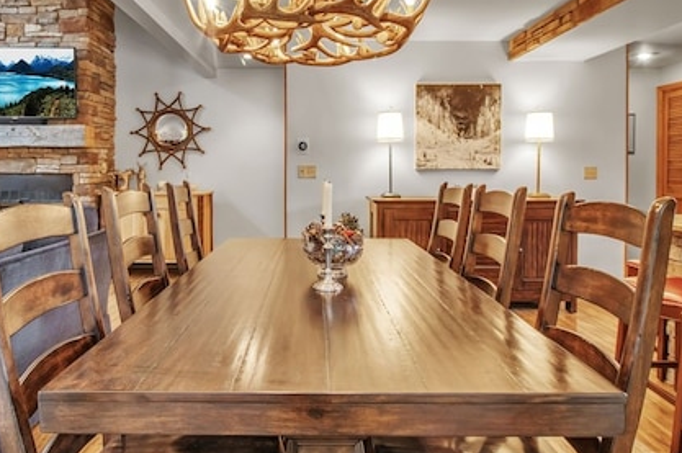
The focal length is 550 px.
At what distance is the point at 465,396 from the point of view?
2.93 feet

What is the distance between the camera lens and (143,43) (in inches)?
235

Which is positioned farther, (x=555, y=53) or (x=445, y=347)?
(x=555, y=53)

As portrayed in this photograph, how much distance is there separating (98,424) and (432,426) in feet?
1.72

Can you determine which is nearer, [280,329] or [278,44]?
[280,329]

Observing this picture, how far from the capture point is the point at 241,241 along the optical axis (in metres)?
2.67

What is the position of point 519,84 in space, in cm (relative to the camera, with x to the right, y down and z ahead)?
(166, -134, 523)

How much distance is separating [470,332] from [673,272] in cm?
233

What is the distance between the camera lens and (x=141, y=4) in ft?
11.6

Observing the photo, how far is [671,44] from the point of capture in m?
5.54

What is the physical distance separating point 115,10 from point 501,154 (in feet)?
14.7

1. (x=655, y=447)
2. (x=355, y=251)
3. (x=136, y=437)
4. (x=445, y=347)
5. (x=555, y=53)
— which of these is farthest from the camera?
(x=555, y=53)

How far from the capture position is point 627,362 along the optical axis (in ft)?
3.39

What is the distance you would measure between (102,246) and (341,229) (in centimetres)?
162

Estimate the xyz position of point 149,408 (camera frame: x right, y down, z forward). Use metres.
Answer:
(-0.30, 0.28, 0.86)

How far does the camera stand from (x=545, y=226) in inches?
177

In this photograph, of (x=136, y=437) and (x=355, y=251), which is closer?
(x=136, y=437)

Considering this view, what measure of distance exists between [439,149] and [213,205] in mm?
2671

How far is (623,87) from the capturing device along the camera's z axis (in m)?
5.26

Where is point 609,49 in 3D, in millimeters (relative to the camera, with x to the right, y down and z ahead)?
(2298, -1532, 4846)

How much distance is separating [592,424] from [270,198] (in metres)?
5.61

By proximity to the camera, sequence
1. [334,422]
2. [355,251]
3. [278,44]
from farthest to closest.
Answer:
1. [278,44]
2. [355,251]
3. [334,422]

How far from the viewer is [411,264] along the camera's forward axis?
6.95ft
